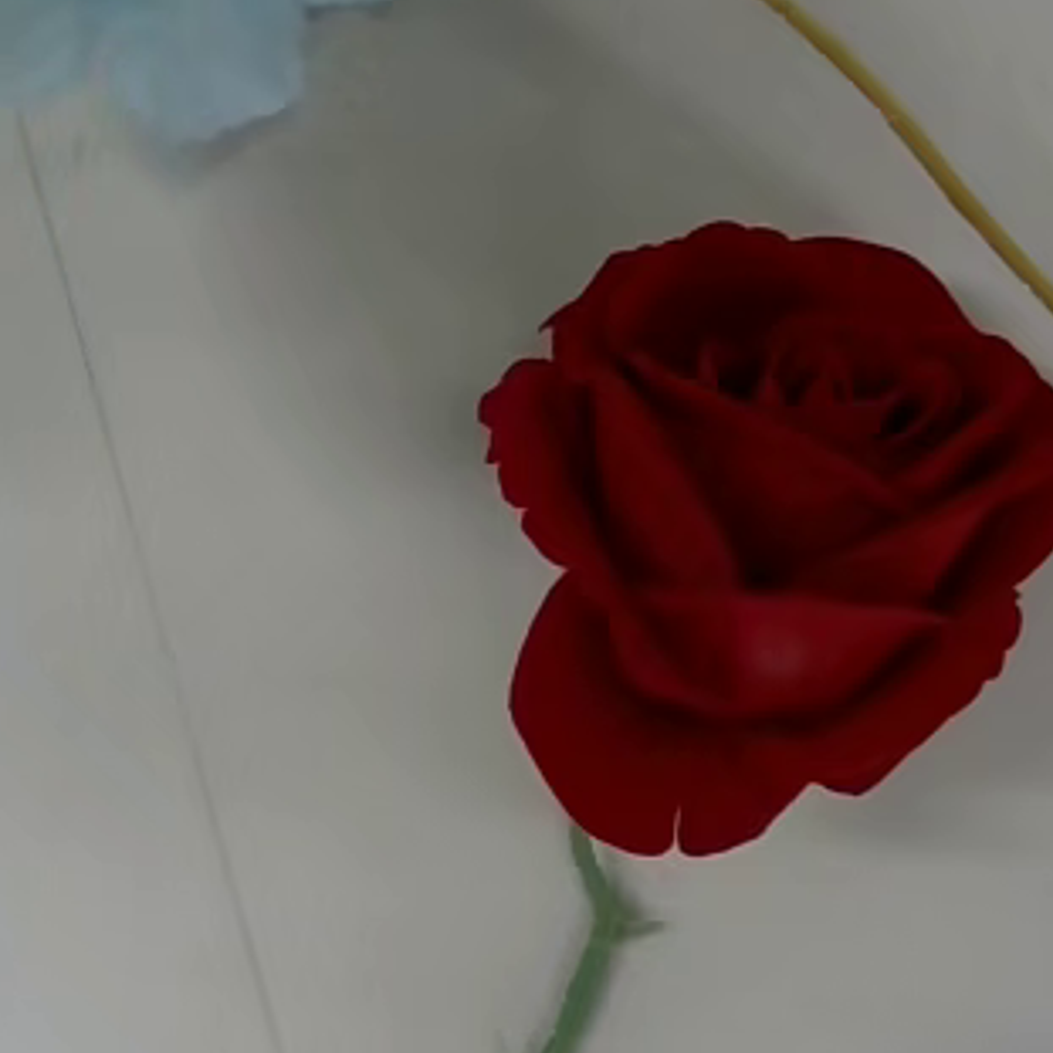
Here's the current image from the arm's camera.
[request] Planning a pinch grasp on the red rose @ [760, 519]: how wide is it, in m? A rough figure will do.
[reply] 0.09
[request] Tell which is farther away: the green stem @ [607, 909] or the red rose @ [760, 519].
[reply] green stem
